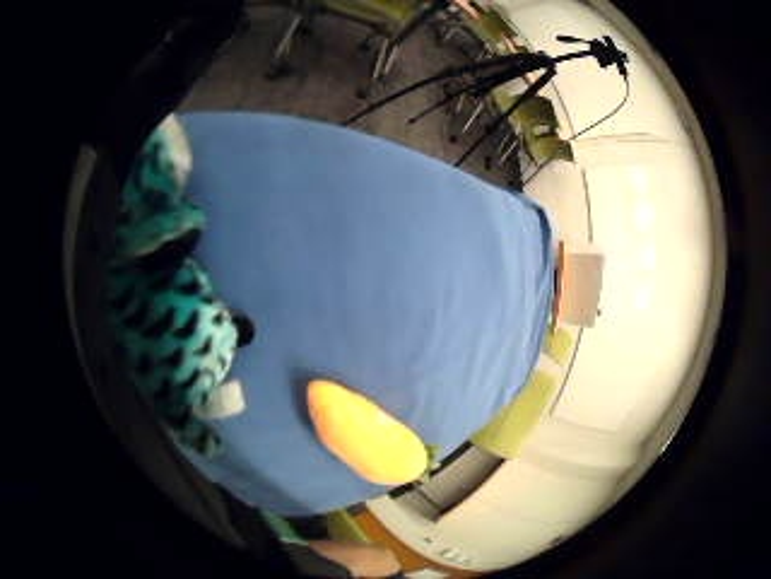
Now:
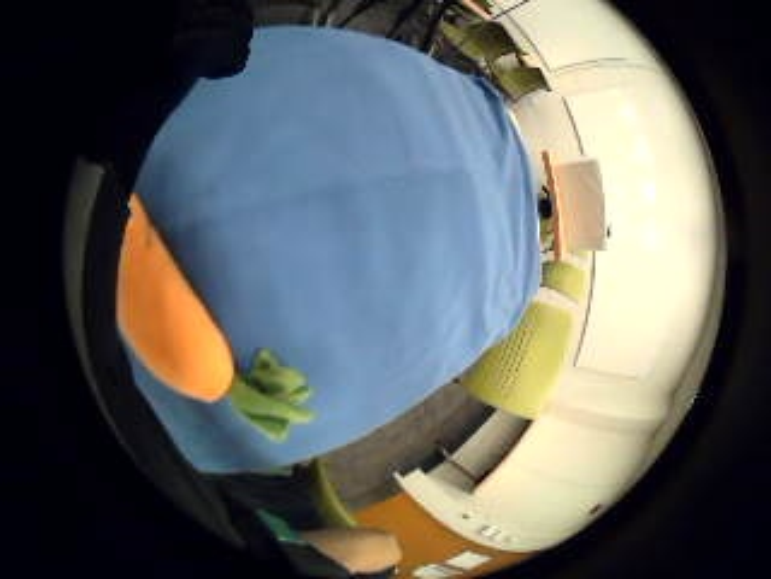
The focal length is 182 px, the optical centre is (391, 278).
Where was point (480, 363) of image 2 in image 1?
hidden
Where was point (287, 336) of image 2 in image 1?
[431, 424]
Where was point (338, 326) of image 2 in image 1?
[449, 414]
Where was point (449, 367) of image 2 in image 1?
[476, 423]
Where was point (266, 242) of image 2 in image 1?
[440, 389]
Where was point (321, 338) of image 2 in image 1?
[441, 421]
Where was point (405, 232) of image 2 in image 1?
[484, 365]
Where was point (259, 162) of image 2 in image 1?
[447, 351]
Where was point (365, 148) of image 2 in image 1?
[483, 327]
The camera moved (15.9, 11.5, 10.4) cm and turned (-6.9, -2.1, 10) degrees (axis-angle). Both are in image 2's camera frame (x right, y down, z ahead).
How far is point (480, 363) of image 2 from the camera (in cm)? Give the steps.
Same point in image 1: hidden, so can't triangulate
Depth ≈ 72.0 cm
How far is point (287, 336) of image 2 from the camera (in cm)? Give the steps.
Same point in image 1: (431, 424)
Lens distortion: too large to triangulate
Depth ≈ 10.7 cm
